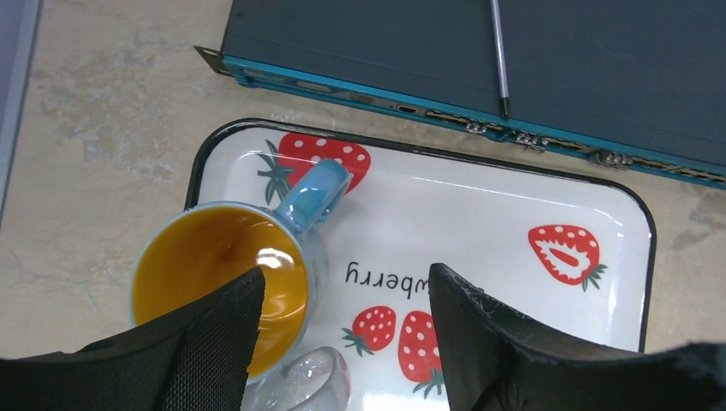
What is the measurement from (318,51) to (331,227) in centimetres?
12.6

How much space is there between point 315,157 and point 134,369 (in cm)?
23.1

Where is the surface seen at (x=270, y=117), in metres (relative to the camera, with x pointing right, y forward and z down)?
(-0.078, 0.290, -0.072)

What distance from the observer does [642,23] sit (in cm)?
26.2

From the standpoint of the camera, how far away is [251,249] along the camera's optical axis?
267 millimetres

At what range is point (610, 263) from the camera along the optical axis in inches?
11.38

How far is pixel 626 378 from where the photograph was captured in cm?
4.3

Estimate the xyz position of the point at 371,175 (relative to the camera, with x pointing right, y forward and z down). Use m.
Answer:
(0.002, 0.286, -0.026)

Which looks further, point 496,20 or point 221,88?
point 221,88

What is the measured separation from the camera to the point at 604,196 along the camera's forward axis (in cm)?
28.5

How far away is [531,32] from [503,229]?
0.143 metres

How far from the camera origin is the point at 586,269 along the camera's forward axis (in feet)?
0.946

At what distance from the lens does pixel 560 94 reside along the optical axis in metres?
0.256

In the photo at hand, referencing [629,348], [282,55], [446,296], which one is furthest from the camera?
[629,348]

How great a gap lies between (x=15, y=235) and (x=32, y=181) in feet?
0.137

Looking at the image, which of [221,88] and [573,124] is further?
[221,88]

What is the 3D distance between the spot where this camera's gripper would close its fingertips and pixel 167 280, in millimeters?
103

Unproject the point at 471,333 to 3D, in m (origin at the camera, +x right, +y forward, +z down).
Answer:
(0.026, 0.091, 0.031)

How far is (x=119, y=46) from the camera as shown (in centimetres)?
29.0

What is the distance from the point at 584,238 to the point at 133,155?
36.0 cm

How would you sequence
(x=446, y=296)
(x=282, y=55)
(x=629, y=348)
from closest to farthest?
(x=446, y=296)
(x=282, y=55)
(x=629, y=348)

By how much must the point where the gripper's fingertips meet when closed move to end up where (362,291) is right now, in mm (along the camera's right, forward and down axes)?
(3, 133, 38)

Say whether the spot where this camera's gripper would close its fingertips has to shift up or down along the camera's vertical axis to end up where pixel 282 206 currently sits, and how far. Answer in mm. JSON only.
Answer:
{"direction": "up", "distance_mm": 26}

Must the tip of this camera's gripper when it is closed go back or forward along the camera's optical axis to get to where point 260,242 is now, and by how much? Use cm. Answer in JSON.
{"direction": "forward", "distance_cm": 11.8}

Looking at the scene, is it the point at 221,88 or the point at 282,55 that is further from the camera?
the point at 221,88

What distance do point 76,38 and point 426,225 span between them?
0.314 m

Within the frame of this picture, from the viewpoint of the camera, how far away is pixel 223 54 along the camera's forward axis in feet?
0.816
